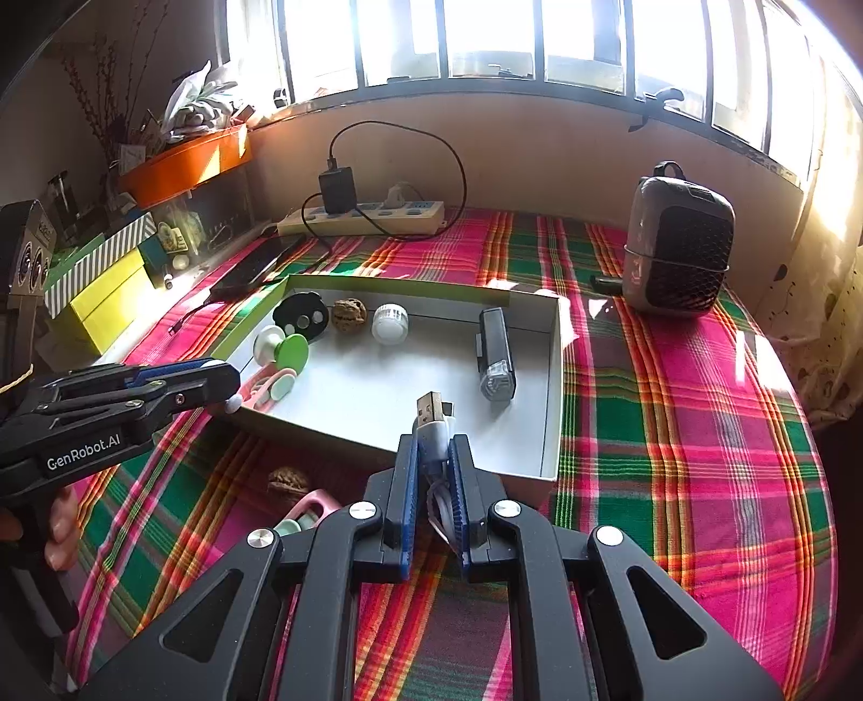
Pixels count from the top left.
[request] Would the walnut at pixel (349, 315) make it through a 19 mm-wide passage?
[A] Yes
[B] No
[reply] B
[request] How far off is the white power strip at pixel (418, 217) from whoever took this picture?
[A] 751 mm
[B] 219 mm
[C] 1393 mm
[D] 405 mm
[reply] D
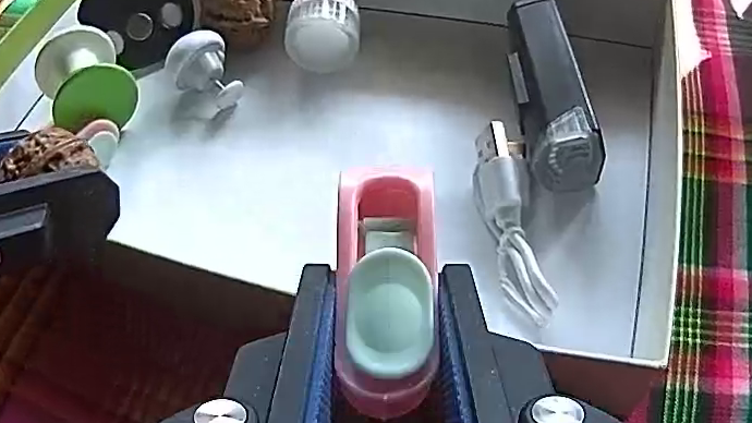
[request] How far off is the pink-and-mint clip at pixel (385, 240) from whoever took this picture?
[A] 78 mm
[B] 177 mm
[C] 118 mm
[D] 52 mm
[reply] C
